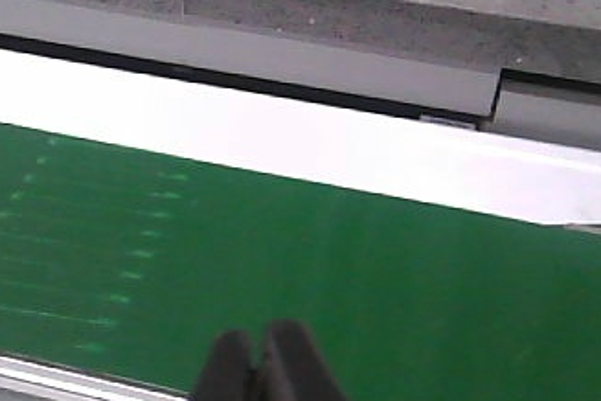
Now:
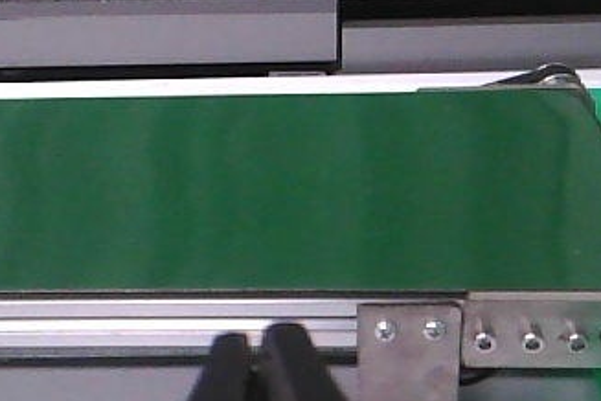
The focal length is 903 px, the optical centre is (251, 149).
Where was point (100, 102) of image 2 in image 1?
[272, 179]
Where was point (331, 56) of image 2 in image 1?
[486, 111]
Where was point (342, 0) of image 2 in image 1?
[506, 71]
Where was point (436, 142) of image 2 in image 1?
[576, 298]
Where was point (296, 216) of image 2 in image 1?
[437, 362]
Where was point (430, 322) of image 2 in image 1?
out of view
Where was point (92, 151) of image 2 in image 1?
[262, 240]
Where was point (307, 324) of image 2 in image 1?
out of view
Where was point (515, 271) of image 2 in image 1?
out of view
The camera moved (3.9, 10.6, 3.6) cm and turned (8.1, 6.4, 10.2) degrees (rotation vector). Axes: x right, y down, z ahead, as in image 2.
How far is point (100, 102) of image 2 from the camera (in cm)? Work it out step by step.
Same point in image 1: (272, 179)
Lens distortion: small
Without the rotation = (272, 179) rotated by (-8.1, -6.4, -10.2) degrees = (187, 313)
Disparity in y = 313 - 102 = 211 px
Pixels from centre = 313 - 149 = 164 px
Depth = (focal length * move down - pixels from centre * move ahead) / disparity = (903 * 10.6 - 164 * 3.6) / 211 = (9571.8 - 590.4) / 211 = 8981.4 / 211 = 42.6 cm
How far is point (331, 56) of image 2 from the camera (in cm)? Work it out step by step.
Same point in image 1: (486, 111)
Lens distortion: small
Without the rotation = (486, 111) rotated by (-8.1, -6.4, -10.2) degrees = (383, 206)
Disparity in y = 206 - 56 = 150 px
Pixels from centre = 206 - 149 = 57 px
Depth = (focal length * move down - pixels from centre * move ahead) / disparity = (903 * 10.6 - 57 * 3.6) / 150 = (9571.8 - 205.2) / 150 = 9366.6 / 150 = 62.4 cm
